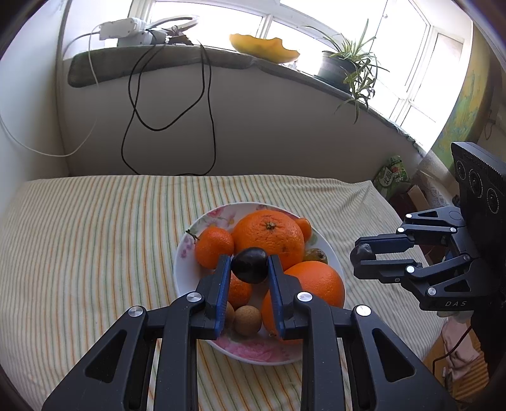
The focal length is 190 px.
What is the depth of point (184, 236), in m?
0.176
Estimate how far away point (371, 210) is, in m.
0.364
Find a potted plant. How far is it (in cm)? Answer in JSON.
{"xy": [348, 67], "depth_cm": 36.7}
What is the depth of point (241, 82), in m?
0.365
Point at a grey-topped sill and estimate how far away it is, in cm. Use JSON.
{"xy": [227, 59], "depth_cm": 31.5}
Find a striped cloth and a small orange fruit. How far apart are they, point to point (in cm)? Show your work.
Striped cloth: at (88, 247), depth ≈ 16.1 cm
Small orange fruit: at (215, 242), depth ≈ 15.9 cm
Gap in the image plane ≈ 15.6 cm
Depth gap = 16.1 - 15.9 = 0.2 cm
Distance = √(gap in the image plane² + depth gap²) = √(15.6² + 0.2²) = 15.6 cm
